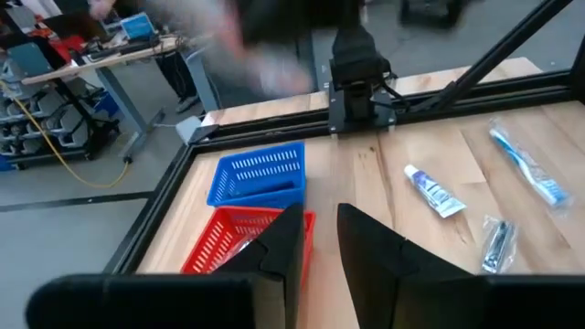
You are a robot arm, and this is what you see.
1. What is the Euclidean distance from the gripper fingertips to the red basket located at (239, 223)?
It's 34.6 cm.
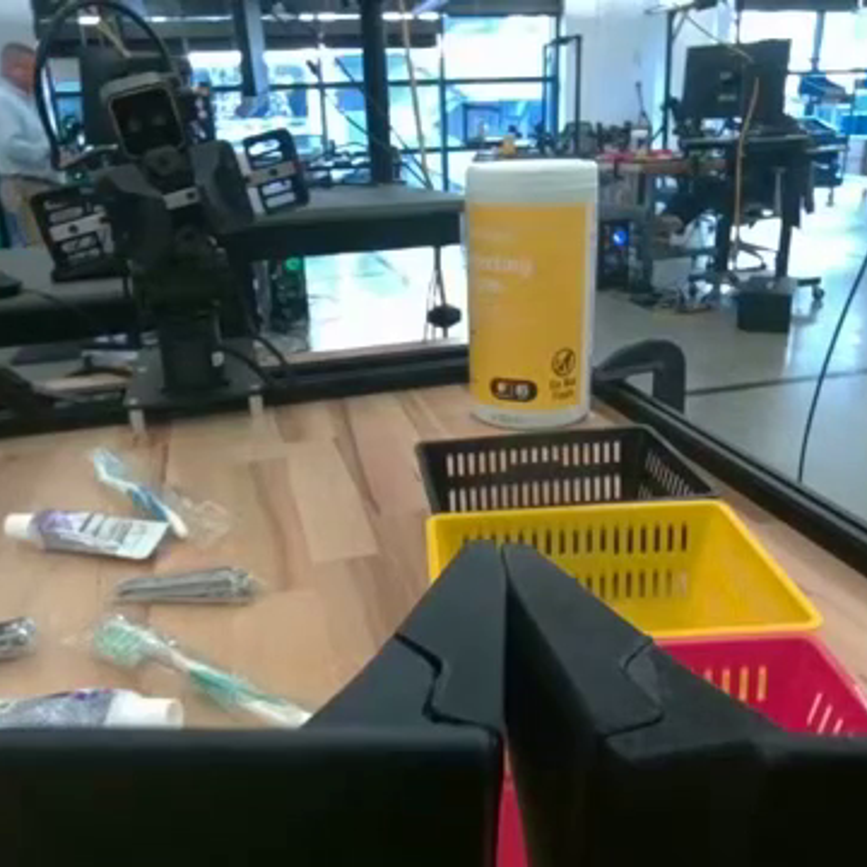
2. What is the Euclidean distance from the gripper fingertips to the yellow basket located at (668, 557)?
It's 31.9 cm.
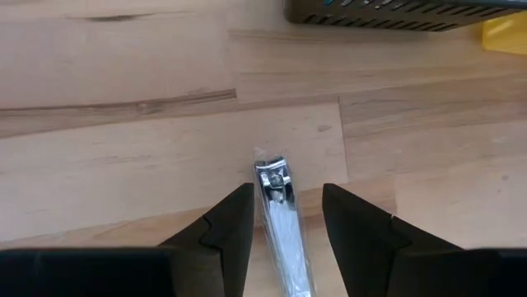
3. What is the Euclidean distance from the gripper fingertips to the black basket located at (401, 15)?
It's 9.2 cm.
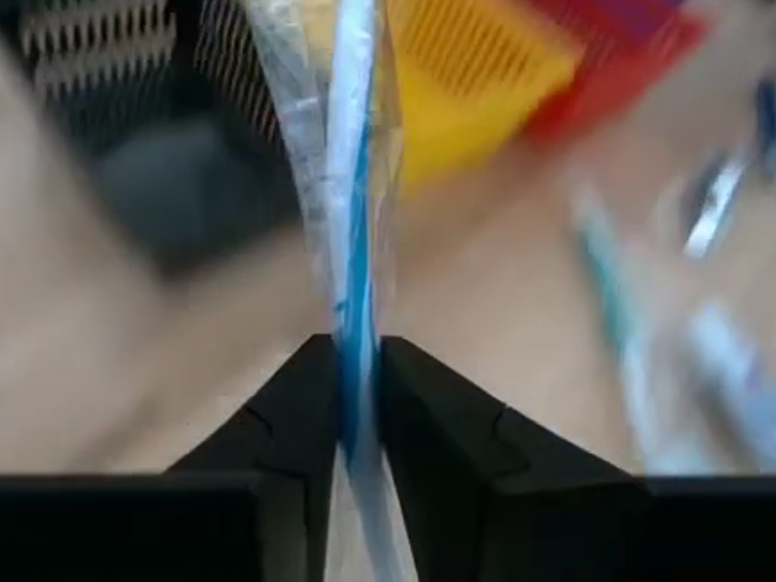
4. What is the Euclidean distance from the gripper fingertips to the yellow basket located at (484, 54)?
It's 24.7 cm.
